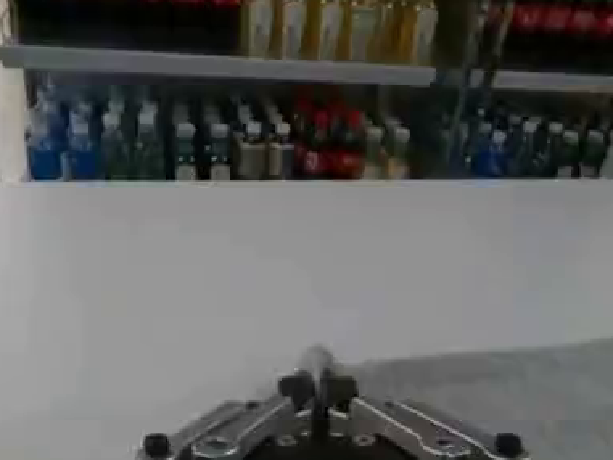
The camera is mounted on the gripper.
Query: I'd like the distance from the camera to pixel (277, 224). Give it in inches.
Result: Roughly 14.1 in.
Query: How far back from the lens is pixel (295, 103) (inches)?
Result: It's roughly 49.9 in from the lens.
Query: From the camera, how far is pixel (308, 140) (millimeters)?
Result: About 1211 mm.
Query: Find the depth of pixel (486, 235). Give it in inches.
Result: It's about 15.0 in away.
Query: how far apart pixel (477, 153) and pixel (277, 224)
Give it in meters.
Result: Around 1.115 m.
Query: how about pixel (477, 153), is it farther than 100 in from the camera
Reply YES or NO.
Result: NO
